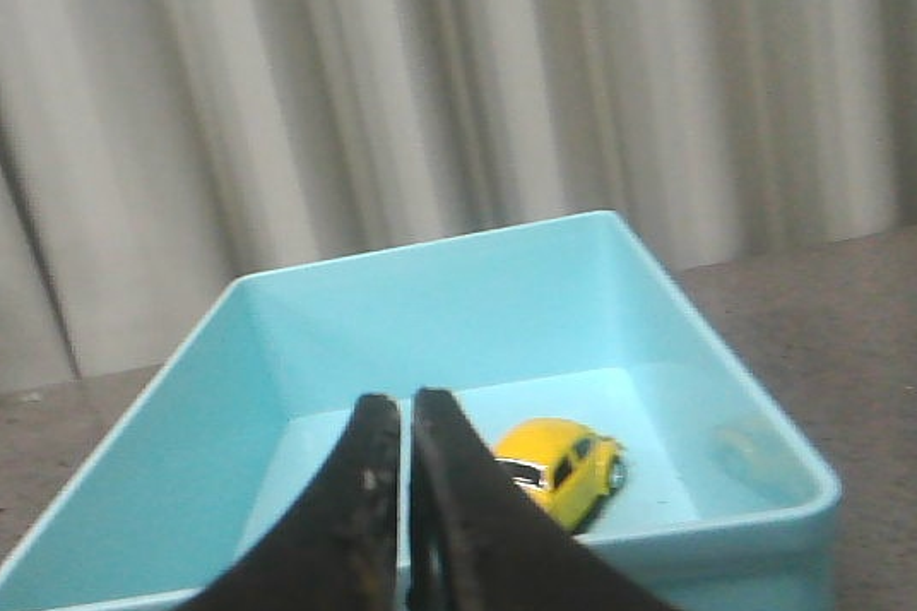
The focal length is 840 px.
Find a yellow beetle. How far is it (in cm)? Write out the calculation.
Position in the image: (565, 466)
Edge pixels: (526, 421), (602, 497)
Apparent span = √((602 − 526)² + (497 − 421)²) = 107 px
Actual span ≈ 4.8 cm
Depth = focal length × actual span / apparent span = 840 × 4.8 / 107 = 37.7 cm
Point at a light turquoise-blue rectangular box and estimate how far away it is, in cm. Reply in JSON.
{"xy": [551, 317], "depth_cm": 51.1}
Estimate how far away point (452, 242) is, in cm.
50.4
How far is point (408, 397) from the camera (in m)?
0.53
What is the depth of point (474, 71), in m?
0.67
